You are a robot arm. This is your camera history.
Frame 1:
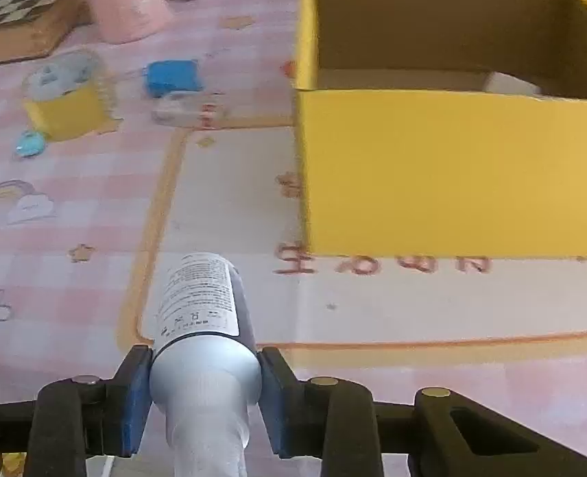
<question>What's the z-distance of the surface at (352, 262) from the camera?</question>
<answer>About 12.0 inches</answer>
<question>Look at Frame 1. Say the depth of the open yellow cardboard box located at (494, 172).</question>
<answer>About 9.7 inches</answer>
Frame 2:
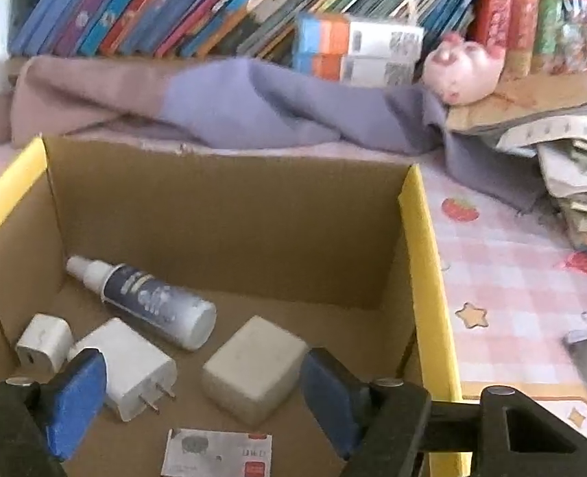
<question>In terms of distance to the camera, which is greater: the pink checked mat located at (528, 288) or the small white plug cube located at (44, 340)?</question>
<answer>The pink checked mat</answer>
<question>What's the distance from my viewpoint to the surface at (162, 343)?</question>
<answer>About 12.6 inches</answer>
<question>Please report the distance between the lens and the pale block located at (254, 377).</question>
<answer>About 10.8 inches</answer>
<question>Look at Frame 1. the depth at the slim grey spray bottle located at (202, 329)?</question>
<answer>About 4.9 inches</answer>
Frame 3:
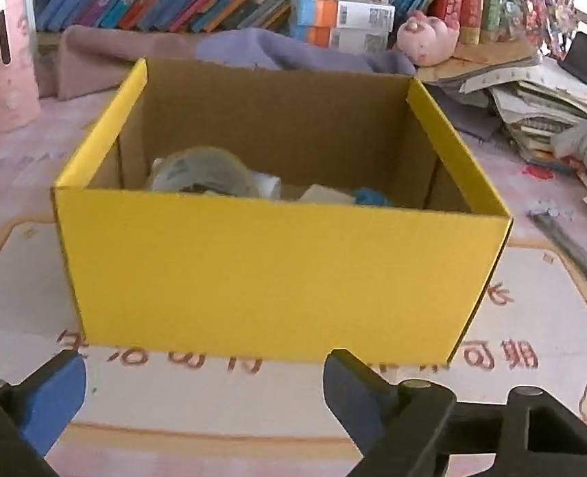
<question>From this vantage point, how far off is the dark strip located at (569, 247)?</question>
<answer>About 17.7 inches</answer>
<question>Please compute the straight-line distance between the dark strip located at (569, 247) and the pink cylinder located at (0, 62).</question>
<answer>About 24.3 inches</answer>
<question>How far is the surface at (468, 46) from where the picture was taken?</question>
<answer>About 28.1 inches</answer>
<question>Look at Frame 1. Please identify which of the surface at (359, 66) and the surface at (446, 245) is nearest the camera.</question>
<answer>The surface at (446, 245)</answer>
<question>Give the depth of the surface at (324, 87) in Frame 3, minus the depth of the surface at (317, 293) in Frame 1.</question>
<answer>5.0 inches</answer>
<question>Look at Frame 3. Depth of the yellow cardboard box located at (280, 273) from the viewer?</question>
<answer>About 10.5 inches</answer>
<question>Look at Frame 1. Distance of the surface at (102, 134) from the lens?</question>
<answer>About 15.9 inches</answer>
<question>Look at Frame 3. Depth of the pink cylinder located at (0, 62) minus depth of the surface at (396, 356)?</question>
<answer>About 6.0 inches</answer>
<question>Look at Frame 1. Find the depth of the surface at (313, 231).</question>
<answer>About 11.6 inches</answer>
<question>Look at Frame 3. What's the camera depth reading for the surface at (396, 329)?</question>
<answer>About 11.7 inches</answer>
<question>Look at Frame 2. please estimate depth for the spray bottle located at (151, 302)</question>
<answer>About 12.1 inches</answer>
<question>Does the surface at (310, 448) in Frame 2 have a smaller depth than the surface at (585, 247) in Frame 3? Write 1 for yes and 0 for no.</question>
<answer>1</answer>
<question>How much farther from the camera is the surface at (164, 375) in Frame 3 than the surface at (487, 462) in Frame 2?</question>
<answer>8.9 inches</answer>
